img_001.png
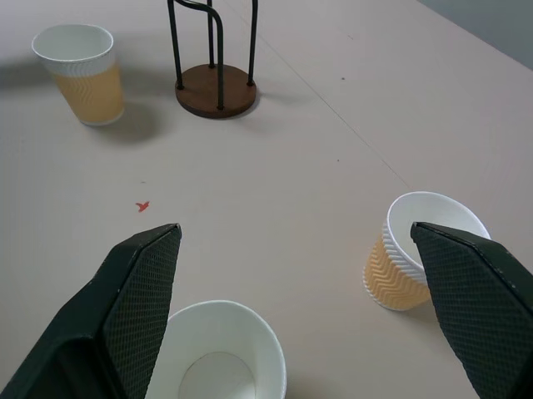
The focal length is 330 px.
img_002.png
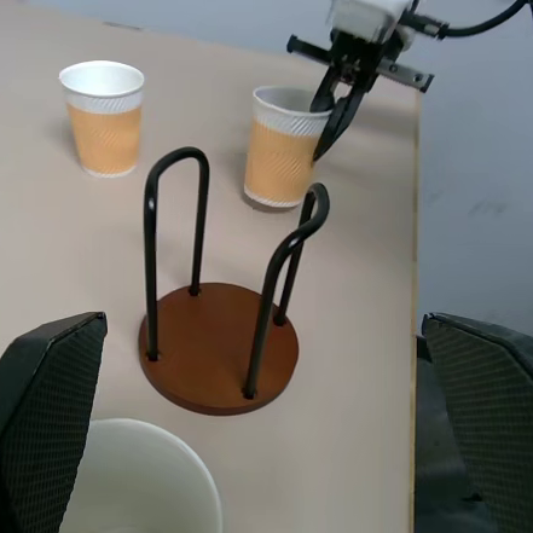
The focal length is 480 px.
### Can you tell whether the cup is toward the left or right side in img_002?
left

